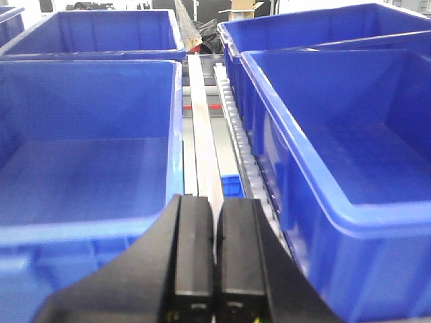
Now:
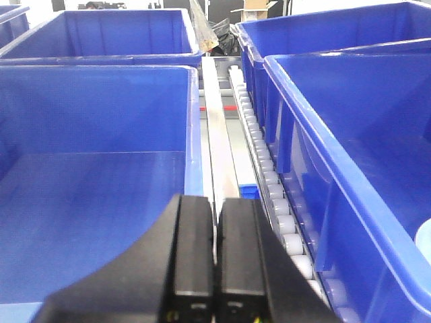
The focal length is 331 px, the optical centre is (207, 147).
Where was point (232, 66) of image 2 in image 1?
[217, 64]
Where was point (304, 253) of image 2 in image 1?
[273, 218]
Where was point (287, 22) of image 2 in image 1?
[265, 21]
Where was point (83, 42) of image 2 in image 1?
[75, 40]
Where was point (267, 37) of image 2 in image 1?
[247, 35]
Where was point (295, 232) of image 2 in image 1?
[267, 202]
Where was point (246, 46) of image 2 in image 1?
[226, 44]
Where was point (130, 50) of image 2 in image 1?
[120, 48]
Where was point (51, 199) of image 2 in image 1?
[51, 179]
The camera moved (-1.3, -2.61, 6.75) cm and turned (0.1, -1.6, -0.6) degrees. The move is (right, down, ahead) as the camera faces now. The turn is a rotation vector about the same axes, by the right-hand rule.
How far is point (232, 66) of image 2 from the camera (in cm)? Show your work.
In image 1: (217, 64)
Lens distortion: small
With the camera's turn undone = (217, 64) rotated by (-0.1, 1.6, 0.6) degrees = (227, 65)
Disparity in x = 227 - 232 = -5 px, too small to triangulate
Depth by eye ≈ 107.9 cm
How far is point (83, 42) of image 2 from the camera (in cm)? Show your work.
In image 1: (75, 40)
Lens distortion: small
With the camera's turn undone = (75, 40) rotated by (-0.1, 1.6, 0.6) degrees = (87, 40)
Disparity in x = 87 - 83 = 4 px, too small to triangulate
Depth by eye ≈ 96.6 cm
